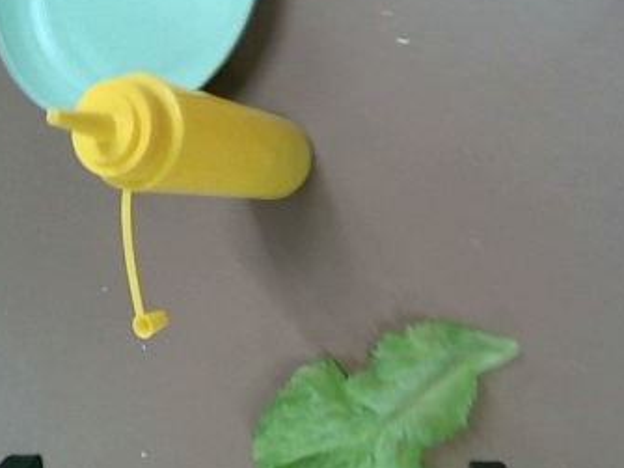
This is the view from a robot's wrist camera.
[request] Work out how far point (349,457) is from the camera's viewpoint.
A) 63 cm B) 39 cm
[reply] B)
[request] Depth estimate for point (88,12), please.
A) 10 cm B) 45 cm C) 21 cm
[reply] B)
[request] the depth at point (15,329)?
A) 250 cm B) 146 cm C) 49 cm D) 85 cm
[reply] C)
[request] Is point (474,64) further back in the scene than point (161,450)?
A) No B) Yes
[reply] A)
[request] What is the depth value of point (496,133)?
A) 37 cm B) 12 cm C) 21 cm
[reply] A)
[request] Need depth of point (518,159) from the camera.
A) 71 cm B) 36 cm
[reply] B)
